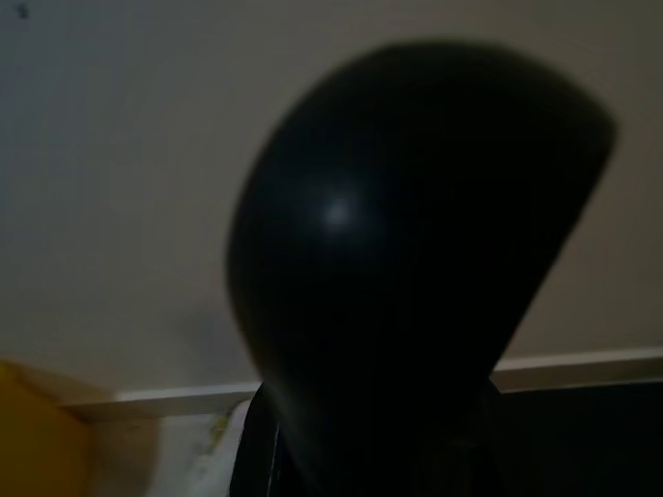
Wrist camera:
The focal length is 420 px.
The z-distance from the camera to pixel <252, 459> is 3 inches.
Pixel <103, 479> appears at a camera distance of 31 inches.
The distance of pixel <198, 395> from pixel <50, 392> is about 11 inches.
